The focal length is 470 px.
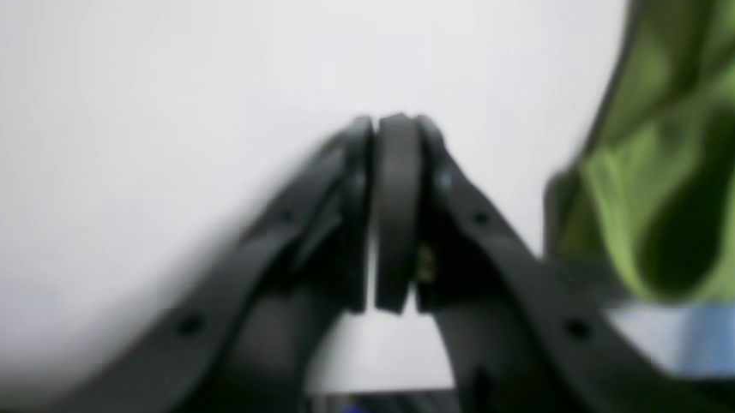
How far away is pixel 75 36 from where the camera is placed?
9.7 cm

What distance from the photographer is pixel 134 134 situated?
108mm

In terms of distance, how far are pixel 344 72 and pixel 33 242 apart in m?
0.08

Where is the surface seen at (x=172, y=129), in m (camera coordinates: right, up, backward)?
(-0.045, 0.018, -0.110)

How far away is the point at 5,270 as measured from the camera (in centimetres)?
10.7

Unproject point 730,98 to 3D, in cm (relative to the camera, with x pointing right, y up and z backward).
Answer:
(11.7, 3.5, -14.3)

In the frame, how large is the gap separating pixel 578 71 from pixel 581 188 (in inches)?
1.57

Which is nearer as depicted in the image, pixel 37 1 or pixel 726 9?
pixel 37 1

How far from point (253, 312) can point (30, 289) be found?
0.242ft

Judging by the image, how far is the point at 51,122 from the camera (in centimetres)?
10.1

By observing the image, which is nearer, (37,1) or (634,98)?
(37,1)

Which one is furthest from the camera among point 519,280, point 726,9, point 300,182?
point 726,9

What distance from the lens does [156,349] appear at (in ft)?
0.20

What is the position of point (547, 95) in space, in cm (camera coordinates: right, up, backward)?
(5.9, 3.6, -14.7)

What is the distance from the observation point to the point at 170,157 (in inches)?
4.42

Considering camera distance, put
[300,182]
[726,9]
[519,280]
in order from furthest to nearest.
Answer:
[726,9], [300,182], [519,280]

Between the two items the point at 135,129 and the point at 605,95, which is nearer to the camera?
the point at 135,129

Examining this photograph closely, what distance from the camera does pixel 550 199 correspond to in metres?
0.16

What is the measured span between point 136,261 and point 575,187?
0.14 meters

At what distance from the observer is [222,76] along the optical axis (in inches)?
4.35

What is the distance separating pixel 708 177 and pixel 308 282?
0.14 m

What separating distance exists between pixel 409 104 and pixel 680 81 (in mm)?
96

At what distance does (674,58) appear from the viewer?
0.15 meters
